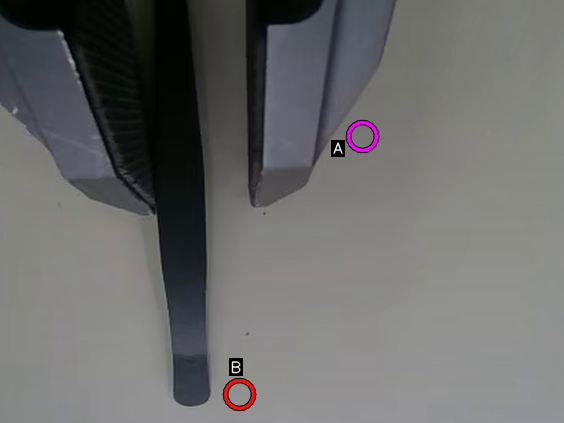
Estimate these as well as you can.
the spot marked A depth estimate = 10 cm
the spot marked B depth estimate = 14 cm
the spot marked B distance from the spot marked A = 7 cm
